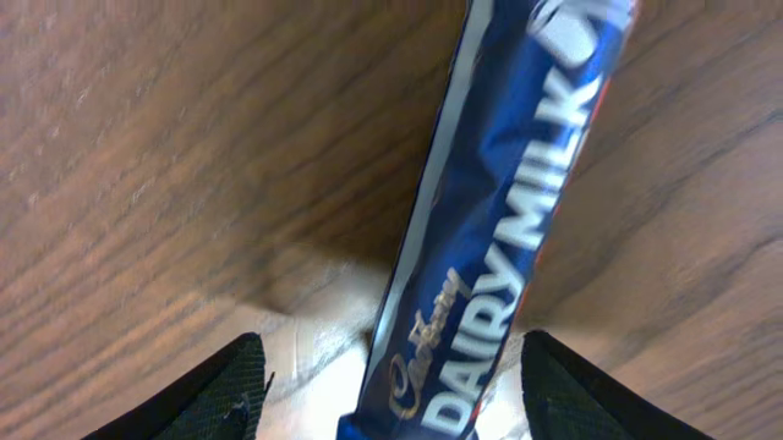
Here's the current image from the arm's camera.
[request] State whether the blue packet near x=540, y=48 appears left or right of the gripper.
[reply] To reach the blue packet near x=540, y=48, the hand has to go right.
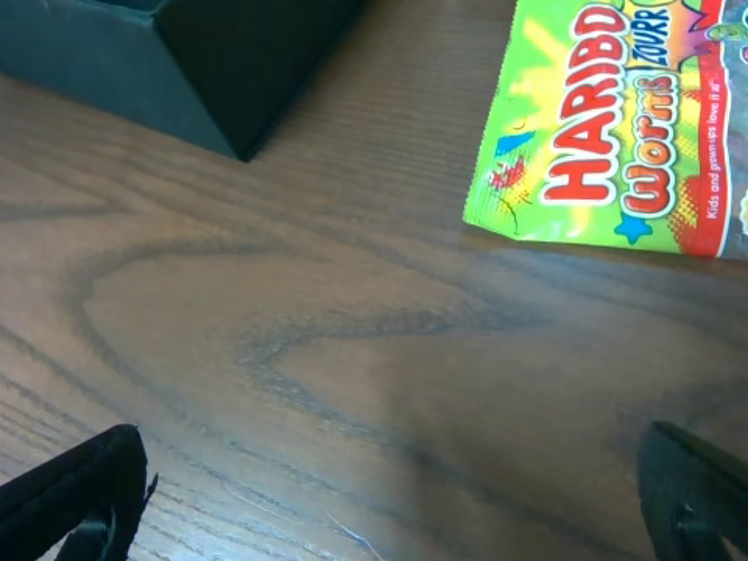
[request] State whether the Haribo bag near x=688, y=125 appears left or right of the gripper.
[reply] To reach the Haribo bag near x=688, y=125, the hand has to go right.
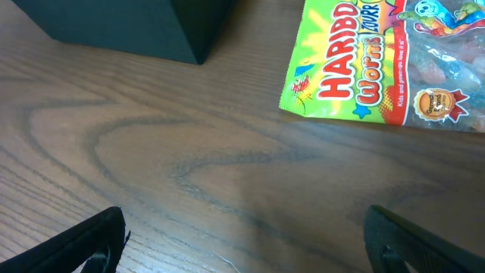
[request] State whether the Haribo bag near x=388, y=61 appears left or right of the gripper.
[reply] To reach the Haribo bag near x=388, y=61, the hand has to go right.
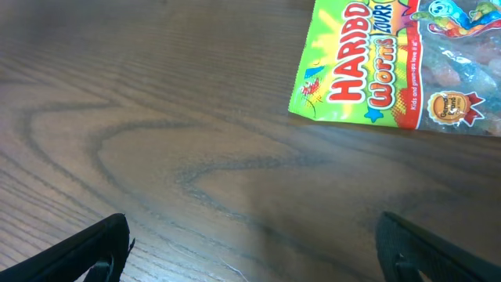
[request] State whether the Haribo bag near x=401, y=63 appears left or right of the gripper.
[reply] To reach the Haribo bag near x=401, y=63, the hand has to go right.
